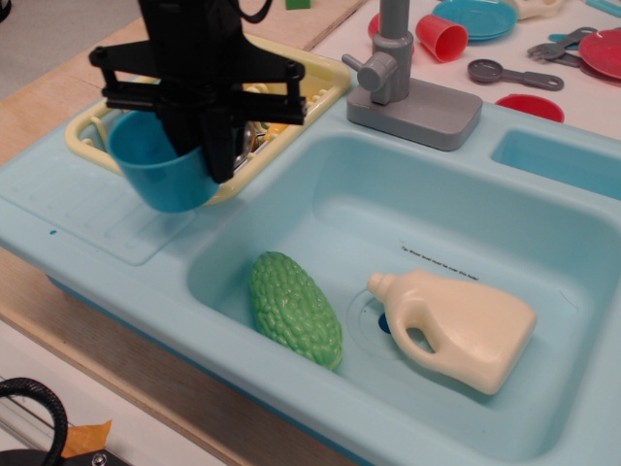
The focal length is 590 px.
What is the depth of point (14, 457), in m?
0.266
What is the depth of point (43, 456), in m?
0.266
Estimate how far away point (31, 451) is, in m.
0.268
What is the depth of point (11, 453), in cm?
26.7
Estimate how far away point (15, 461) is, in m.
0.265
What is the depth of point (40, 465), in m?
0.263
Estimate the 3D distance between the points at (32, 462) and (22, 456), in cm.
0.6
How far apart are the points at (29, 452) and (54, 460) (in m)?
0.013
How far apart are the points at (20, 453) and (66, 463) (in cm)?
2.3
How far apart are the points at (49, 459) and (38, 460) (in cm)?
0.5
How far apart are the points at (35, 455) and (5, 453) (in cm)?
1.4
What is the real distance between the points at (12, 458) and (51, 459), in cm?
1.8
